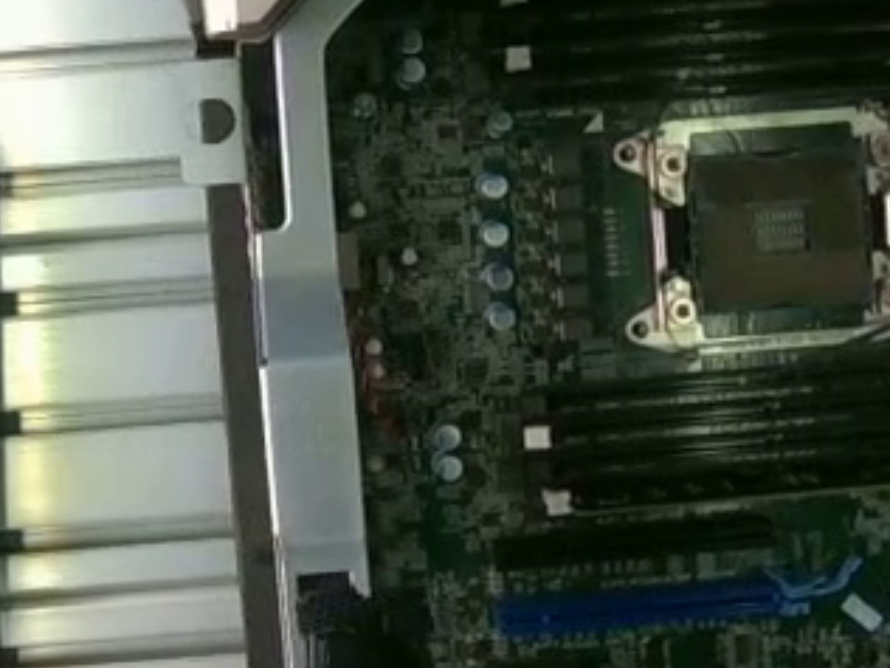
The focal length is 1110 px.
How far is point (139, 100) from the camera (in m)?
0.368
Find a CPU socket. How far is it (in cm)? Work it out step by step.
Position in the image: (775, 229)
Edge pixels: (759, 116), (774, 343)
Span in pixels = √((774 - 759)² + (343 - 116)²) = 227 px
True span ≈ 7.3 cm
Distance = focal length · true span / span in pixels = 1110 · 7.3 / 227 = 35.7 cm
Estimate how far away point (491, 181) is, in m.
0.347
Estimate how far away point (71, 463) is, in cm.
37.0
